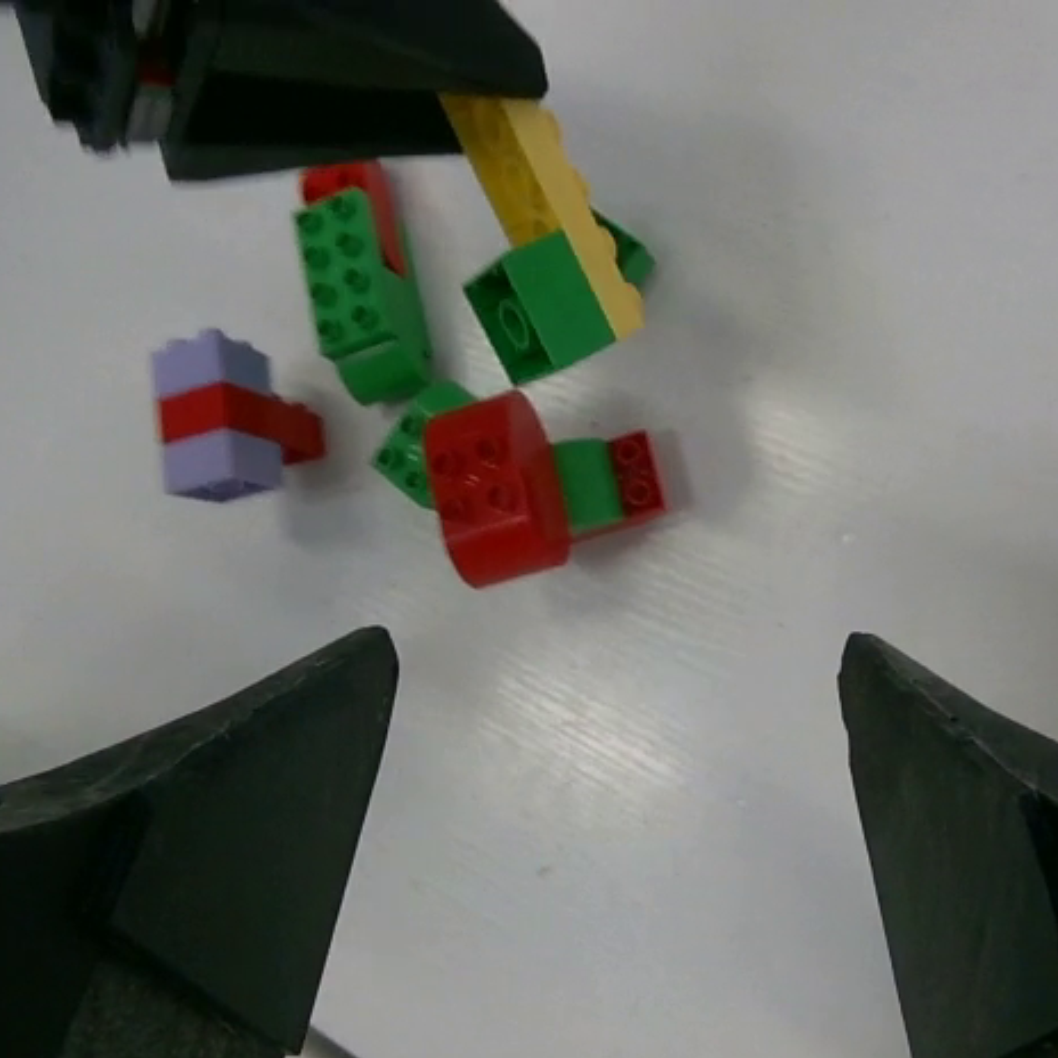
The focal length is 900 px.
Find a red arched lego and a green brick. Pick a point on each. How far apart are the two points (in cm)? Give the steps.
Red arched lego: at (486, 450), depth ≈ 29.3 cm
Green brick: at (539, 308), depth ≈ 22.4 cm
Gap across the image ≈ 3.8 cm
Depth gap = 29.3 - 22.4 = 6.9 cm
Total distance = √(gap across the image² + depth gap²) = √(3.8² + 6.9²) = 7.9 cm
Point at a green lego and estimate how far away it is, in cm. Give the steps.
Location: (584, 461)
Edges: (579, 440), (599, 529)
Size in the image = √((599 - 579)² + (529 - 440)²) = 91 px
Actual size ≈ 3.4 cm
Distance from the camera = focal length × actual size / size in the image = 900 × 3.4 / 91 = 33.6 cm
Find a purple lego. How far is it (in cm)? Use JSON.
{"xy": [224, 466], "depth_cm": 33.4}
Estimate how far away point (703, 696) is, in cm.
34.3
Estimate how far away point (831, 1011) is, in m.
0.322
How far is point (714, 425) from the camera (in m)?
0.350
